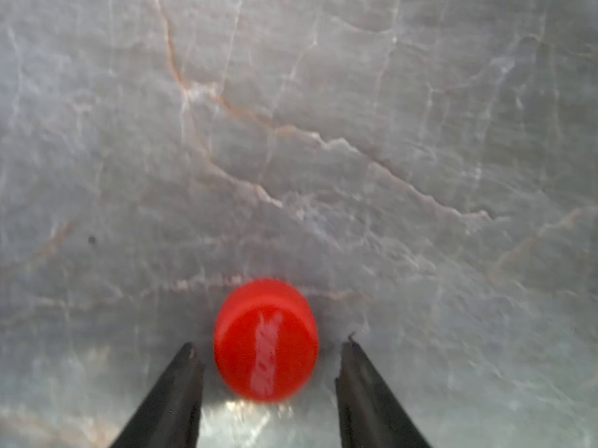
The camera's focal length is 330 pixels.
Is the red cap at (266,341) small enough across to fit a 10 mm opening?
Nope.
